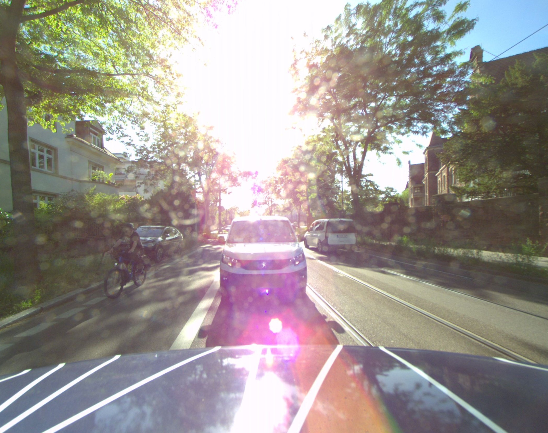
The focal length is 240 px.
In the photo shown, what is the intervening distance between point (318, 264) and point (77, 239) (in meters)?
12.2

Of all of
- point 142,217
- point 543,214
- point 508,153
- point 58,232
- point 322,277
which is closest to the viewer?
point 322,277

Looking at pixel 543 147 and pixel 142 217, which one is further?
pixel 142 217

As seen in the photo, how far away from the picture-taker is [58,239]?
9.62 metres

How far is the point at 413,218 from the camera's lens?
15491mm

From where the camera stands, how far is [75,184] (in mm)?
17230

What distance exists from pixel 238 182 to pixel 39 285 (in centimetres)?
3398

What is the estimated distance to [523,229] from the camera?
9.57 m

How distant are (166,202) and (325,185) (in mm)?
26551

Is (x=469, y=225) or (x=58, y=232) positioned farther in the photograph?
(x=469, y=225)

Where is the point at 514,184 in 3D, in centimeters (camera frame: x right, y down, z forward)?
(1697, -218, 1805)

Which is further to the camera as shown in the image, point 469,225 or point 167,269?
point 469,225

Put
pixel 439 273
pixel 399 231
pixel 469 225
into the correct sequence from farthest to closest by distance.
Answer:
1. pixel 399 231
2. pixel 469 225
3. pixel 439 273

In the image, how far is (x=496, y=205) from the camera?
34.6 ft

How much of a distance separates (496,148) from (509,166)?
1.37 m

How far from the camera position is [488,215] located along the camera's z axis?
10890mm

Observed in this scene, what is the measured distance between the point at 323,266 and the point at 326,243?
8.78 feet

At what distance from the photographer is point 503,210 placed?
403 inches

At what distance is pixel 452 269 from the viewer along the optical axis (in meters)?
8.18

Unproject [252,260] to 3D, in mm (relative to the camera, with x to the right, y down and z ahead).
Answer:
(-422, 827, 4407)

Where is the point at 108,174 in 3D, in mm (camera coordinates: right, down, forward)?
(-15663, -3944, 21477)

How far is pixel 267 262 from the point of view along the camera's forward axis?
14.2 feet

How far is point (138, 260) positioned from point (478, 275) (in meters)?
9.64
